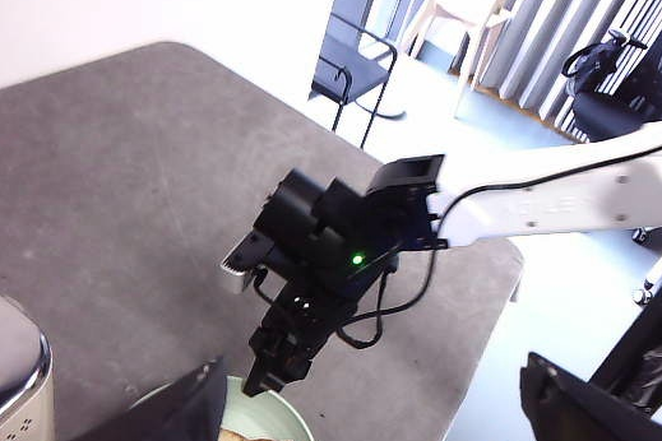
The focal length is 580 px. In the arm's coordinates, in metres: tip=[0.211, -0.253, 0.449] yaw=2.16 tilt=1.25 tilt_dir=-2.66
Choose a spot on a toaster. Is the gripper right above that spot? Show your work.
Toaster: at (4, 354)
Spot straight below the gripper: below the image
Error right in the image ≈ -0.175 m
Error up in the image ≈ 0.165 m
Image right, in the arm's axes = (cos(yaw), sin(yaw)) = (cos(2.16), sin(2.16)) = (-0.556, 0.831)
Image up, in the arm's axes = (-sin(yaw), cos(yaw)) = (-0.831, -0.556)
Move = error right × image right + error up × image up = -0.175 × (-0.556, 0.831) + 0.165 × (-0.831, -0.556) = (-0.040, -0.237) m
Goal = tip + move = (0.211, -0.253) + (-0.040, -0.237) = (0.171, -0.490) m
Distance to move = √((-0.040)² + (-0.237)²) = 0.240 m
Lined up (within 0.02 m)? 0.240 ≥ 0.02, so no
